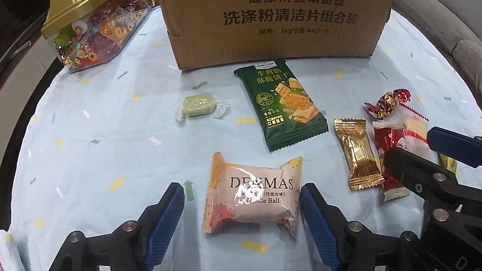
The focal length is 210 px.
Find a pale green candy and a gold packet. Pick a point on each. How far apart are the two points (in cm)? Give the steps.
Pale green candy: pixel (200, 103), depth ≈ 16.6 cm
Gold packet: pixel (365, 174), depth ≈ 12.6 cm
Offset in the image plane ≈ 13.4 cm
Depth offset = 16.6 − 12.6 = 4.0 cm
Straight-line distance = √(offset in the image plane² + depth offset²) = √(13.4² + 4.0²) = 14.0 cm
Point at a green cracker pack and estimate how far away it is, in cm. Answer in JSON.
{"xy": [289, 117], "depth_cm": 15.3}
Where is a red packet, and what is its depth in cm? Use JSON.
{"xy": [387, 135], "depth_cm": 13.2}
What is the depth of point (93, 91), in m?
0.20
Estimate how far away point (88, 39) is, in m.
0.20
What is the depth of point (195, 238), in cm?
11.6
